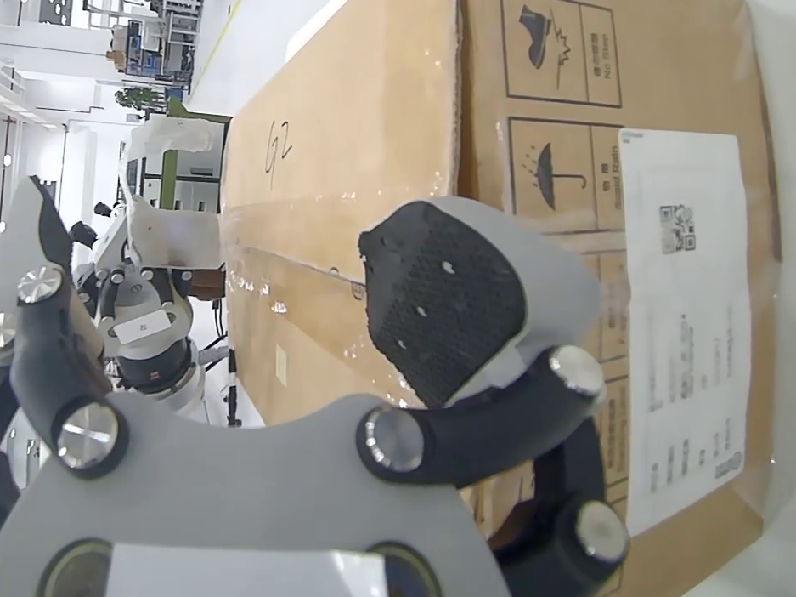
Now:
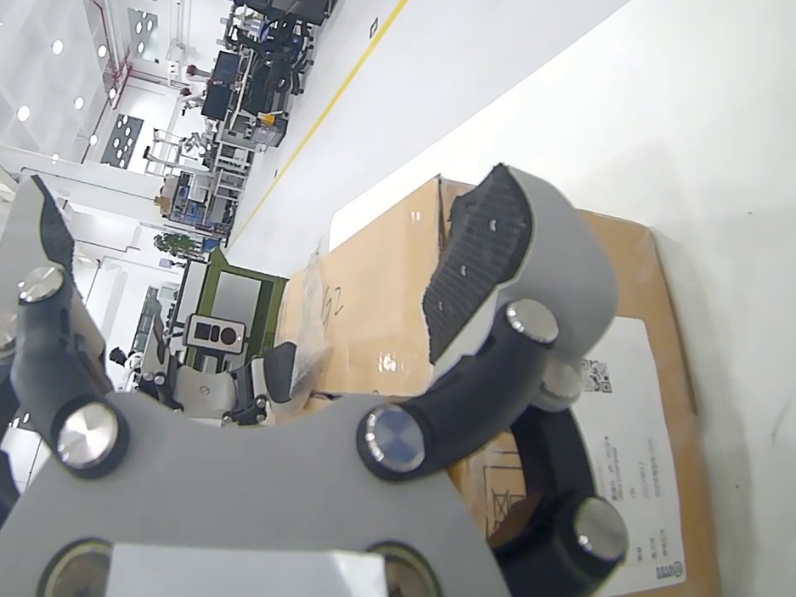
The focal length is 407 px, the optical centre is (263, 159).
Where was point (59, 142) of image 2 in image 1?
out of view
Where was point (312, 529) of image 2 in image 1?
on the gripper
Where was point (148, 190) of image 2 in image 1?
[97, 46]
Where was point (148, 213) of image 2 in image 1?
[103, 70]
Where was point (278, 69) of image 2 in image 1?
out of view
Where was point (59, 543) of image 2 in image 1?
on the gripper
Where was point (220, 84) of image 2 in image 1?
out of view
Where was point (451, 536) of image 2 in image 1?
on the gripper
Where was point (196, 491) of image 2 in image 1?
on the gripper
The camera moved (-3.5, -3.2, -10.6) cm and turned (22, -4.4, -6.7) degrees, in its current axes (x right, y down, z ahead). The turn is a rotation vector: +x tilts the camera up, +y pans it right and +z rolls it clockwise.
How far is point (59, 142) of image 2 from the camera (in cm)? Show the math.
Match in image 1: out of view, so can't triangulate
Depth ≈ 638.7 cm
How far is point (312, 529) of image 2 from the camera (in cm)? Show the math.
Match in image 1: it moves with the camera, so can't triangulate
Depth ≈ 4.6 cm
